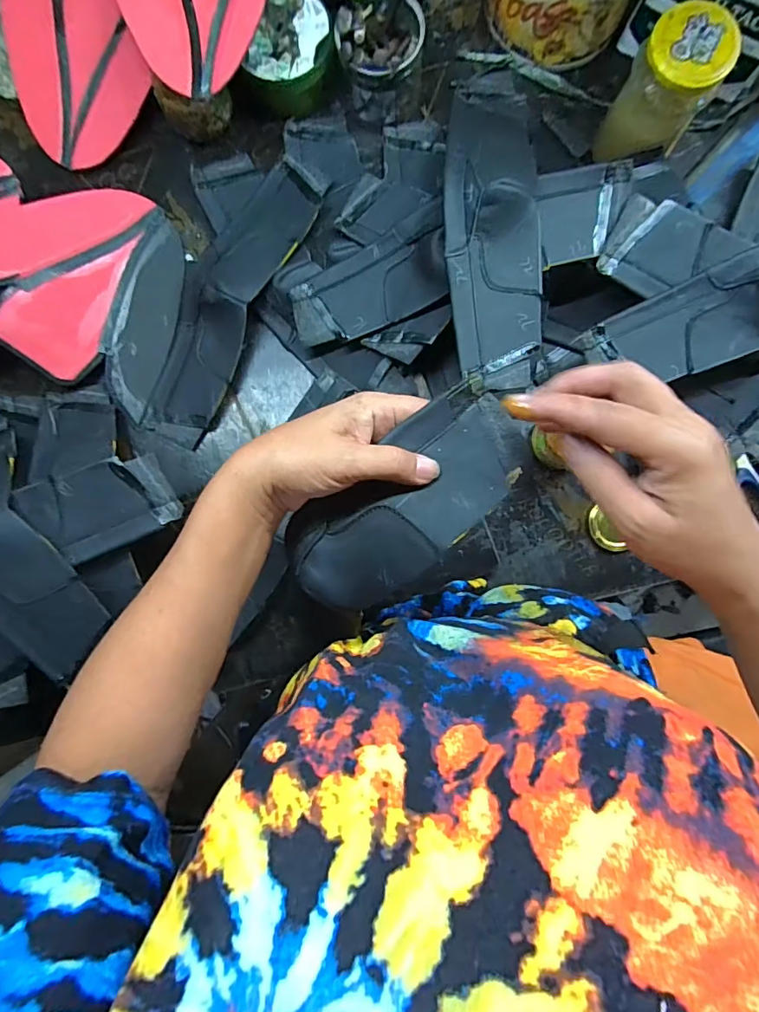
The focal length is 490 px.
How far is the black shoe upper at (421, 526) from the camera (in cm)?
31.6
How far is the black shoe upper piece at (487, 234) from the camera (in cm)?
45.9
